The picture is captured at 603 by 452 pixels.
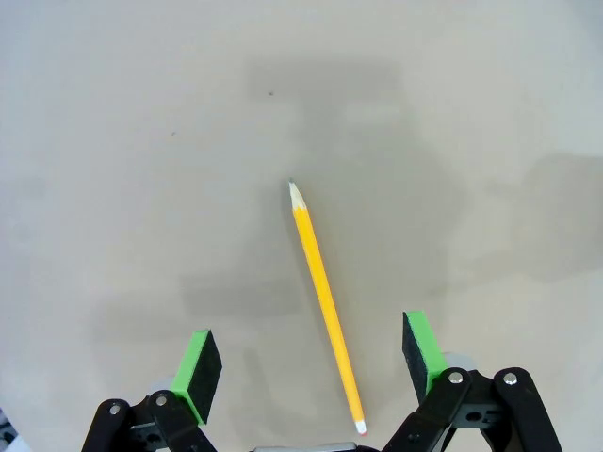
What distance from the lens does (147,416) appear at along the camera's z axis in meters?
0.088

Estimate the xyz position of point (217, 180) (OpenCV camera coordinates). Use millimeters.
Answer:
(-47, -29, 182)

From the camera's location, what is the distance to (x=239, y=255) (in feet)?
0.632

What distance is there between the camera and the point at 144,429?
0.279ft

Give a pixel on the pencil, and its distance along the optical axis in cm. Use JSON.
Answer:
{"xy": [325, 301], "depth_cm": 19.1}

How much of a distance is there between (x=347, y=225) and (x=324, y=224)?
0.041 ft

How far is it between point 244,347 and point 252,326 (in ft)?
0.058

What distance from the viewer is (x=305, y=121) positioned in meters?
0.172

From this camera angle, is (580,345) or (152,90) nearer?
(152,90)

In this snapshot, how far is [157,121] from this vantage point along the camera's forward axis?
0.571 ft

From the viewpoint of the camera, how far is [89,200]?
0.187 meters

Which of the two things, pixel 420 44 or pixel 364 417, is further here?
pixel 364 417

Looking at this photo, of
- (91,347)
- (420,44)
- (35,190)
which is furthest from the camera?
(91,347)

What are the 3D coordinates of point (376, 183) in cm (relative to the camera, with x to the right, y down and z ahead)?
(3.9, -2.7, 17.9)

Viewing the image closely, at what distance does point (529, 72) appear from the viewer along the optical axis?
0.156m

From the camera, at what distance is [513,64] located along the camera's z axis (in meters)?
0.156

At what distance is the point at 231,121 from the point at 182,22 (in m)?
0.068

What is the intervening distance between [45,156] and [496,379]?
0.270 metres
